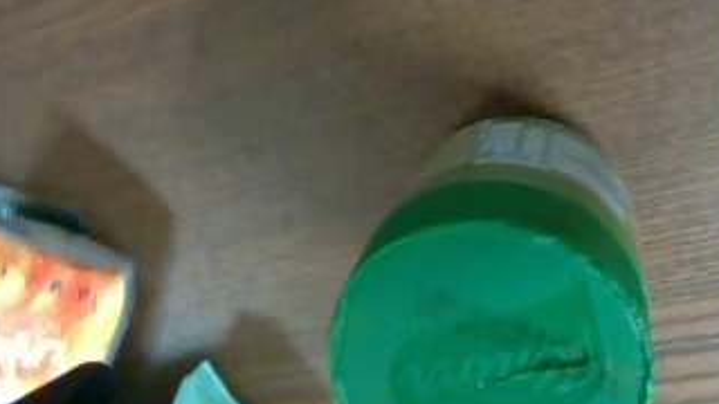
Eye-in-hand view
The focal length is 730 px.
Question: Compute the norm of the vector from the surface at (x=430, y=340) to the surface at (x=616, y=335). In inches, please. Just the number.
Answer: 1.4

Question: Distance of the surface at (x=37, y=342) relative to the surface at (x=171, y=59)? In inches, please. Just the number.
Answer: 4.0

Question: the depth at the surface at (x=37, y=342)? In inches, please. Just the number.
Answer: 9.9

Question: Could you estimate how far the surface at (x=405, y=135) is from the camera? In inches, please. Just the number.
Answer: 8.8

